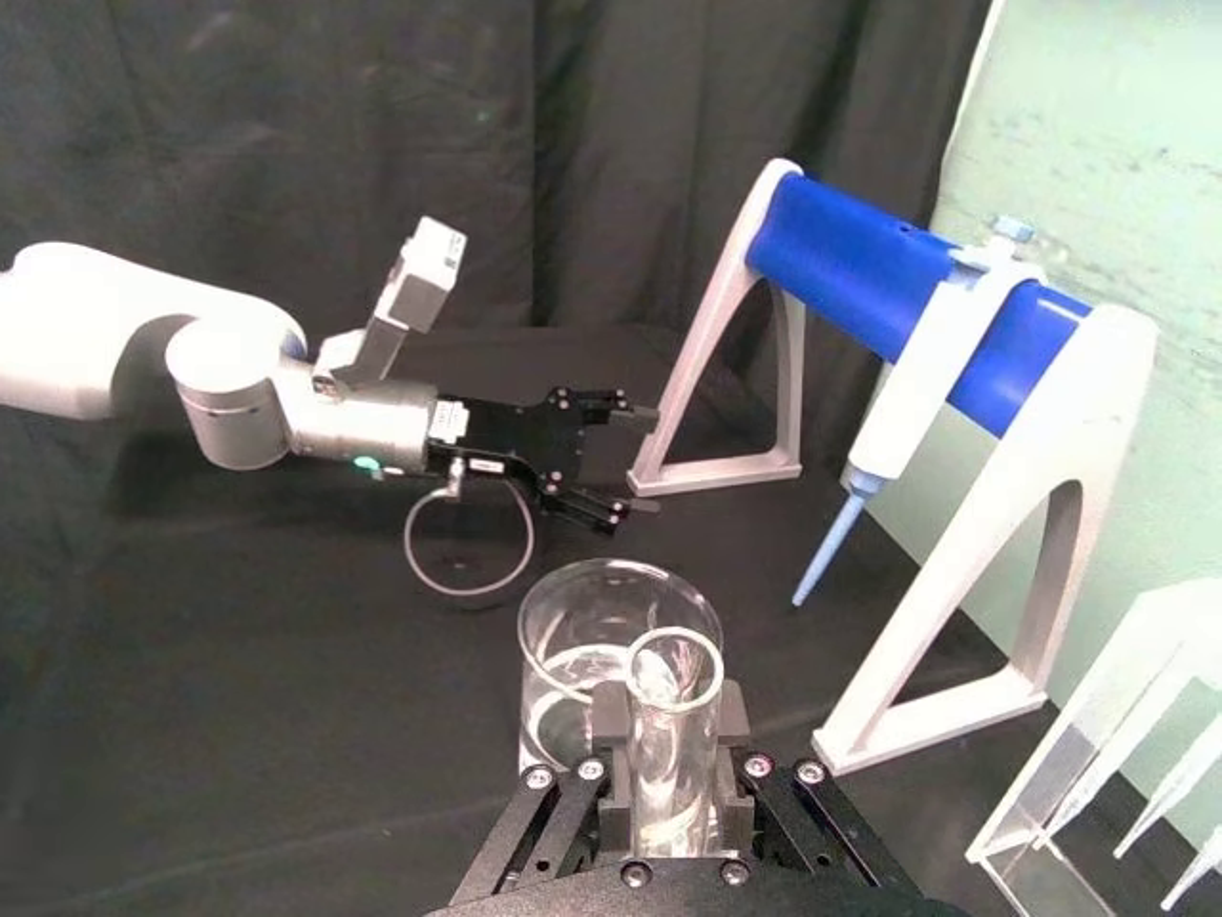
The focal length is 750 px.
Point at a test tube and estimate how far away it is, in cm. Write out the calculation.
Position in the image: (676, 673)
Endpoints: (629, 742), (716, 742)
Apparent span = 716 - 629 = 87 px
Actual span ~ 1.6 cm
Distance = focal length * actual span / apparent span = 750 * 1.6 / 87 = 13.8 cm
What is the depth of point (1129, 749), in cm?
32.2
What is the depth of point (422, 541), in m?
0.565
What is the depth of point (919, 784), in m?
0.418
